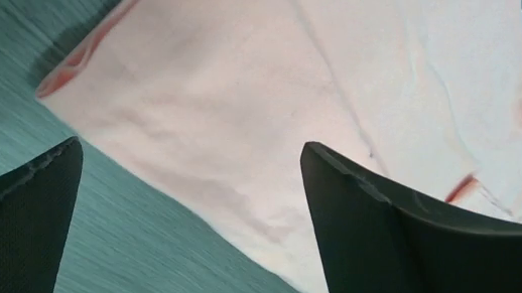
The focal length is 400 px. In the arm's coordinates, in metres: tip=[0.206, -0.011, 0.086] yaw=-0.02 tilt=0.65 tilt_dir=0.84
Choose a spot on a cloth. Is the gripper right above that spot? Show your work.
Cloth: at (336, 8)
Going straight down, the gripper lands at: (133, 83)
Error right in the picture ≈ 0.134 m
Error up in the picture ≈ 0.031 m
Picture right, in the arm's axes = (cos(yaw), sin(yaw)) = (cos(-0.02), sin(-0.02)) = (1.000, -0.020)
Picture up, in the arm's axes = (-sin(yaw), cos(yaw)) = (0.020, 1.000)
Move = error right × picture right + error up × picture up = 0.134 × (1.000, -0.020) + 0.031 × (0.020, 1.000) = (0.135, 0.028) m
New position = tip + move = (0.206, -0.011) + (0.135, 0.028) = (0.341, 0.017) m
Length of the move = √(0.135² + 0.028²) = 0.138 m
Lined up (within 0.02 m)? 0.138 ≥ 0.02, so no
